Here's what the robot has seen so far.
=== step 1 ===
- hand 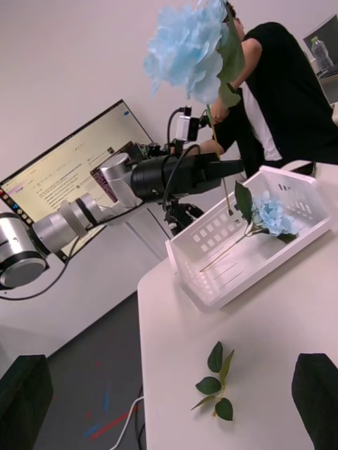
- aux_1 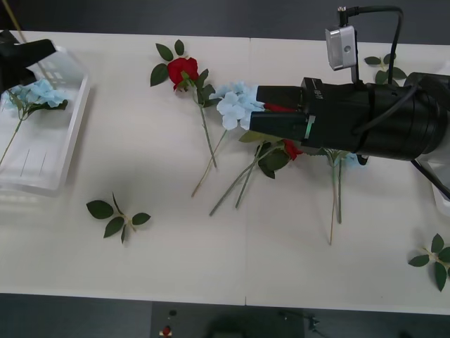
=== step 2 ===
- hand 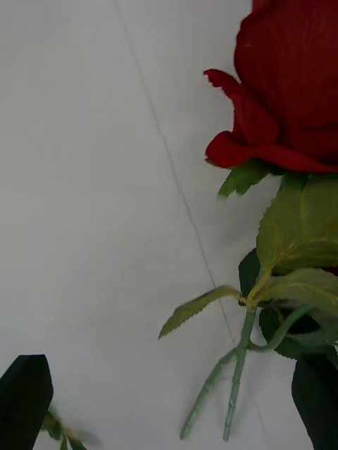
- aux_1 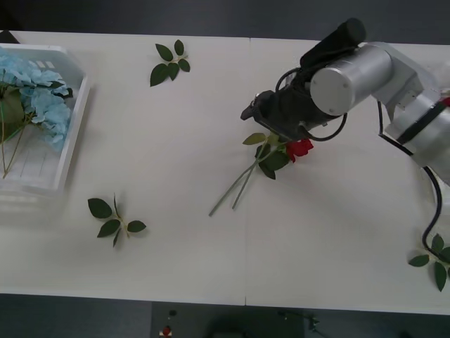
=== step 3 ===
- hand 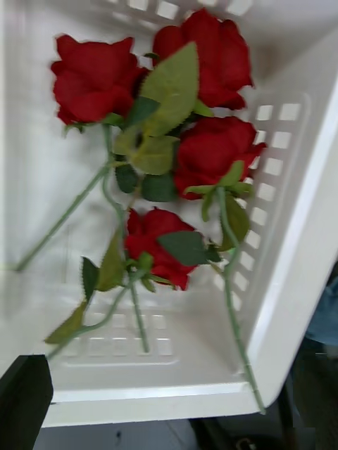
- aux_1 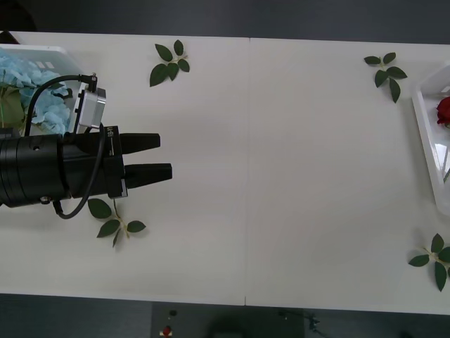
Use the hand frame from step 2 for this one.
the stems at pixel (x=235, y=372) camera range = 0.2 meters
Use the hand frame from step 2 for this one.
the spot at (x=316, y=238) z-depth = 0.1 meters
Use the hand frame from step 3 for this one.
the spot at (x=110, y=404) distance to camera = 0.4 meters
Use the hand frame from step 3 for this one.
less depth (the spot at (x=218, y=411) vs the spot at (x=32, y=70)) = The spot at (x=32, y=70)
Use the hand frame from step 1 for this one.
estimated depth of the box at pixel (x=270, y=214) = 0.6 meters
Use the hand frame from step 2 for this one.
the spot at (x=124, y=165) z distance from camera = 0.2 meters
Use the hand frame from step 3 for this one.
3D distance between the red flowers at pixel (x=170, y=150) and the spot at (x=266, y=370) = 0.4 meters
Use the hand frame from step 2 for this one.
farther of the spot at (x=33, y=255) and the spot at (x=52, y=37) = The spot at (x=33, y=255)
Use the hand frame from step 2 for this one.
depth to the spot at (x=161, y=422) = 0.3 meters
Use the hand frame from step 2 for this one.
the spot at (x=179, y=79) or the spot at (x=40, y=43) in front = The spot at (x=179, y=79)
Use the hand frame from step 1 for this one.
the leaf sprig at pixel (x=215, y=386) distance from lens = 0.5 meters
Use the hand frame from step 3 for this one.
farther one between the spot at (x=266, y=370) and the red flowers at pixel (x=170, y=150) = The spot at (x=266, y=370)
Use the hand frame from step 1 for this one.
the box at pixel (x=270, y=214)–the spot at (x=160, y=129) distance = 1.9 meters
